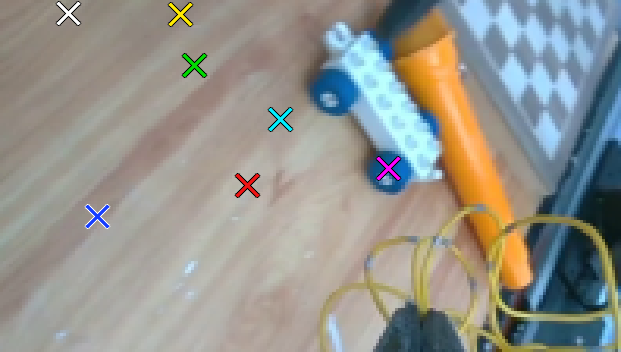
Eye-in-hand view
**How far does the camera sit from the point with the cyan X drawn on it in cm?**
roughly 41.4 cm

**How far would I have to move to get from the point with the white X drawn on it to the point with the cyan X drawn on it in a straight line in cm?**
roughly 12.3 cm

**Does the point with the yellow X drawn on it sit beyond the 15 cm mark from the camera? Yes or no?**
yes

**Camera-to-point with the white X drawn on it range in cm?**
roughly 34.3 cm

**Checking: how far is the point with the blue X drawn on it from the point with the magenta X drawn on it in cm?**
roughly 18.3 cm

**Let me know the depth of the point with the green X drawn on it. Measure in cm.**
roughly 38.2 cm

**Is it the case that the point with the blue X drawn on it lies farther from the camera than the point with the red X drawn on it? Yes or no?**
no

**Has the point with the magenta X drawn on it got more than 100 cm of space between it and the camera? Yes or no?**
no

